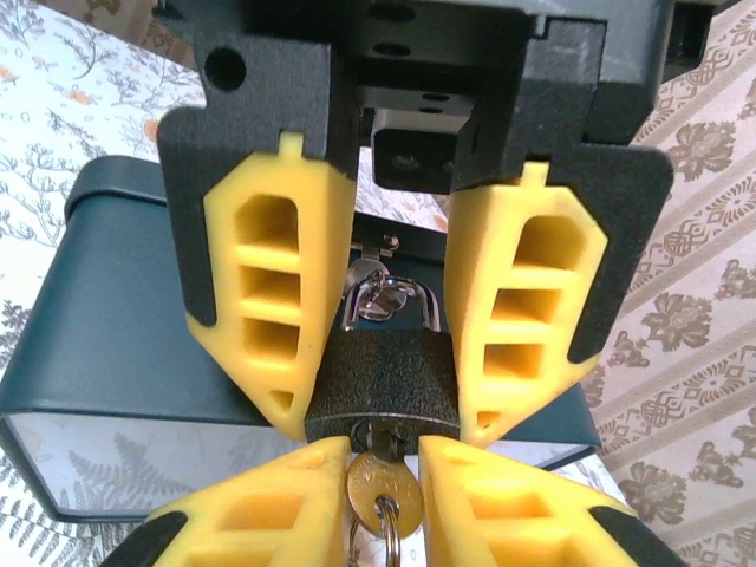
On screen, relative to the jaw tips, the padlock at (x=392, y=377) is higher.
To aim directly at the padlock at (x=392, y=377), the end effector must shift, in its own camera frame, up.
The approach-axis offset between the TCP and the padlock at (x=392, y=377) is 1.0 cm.
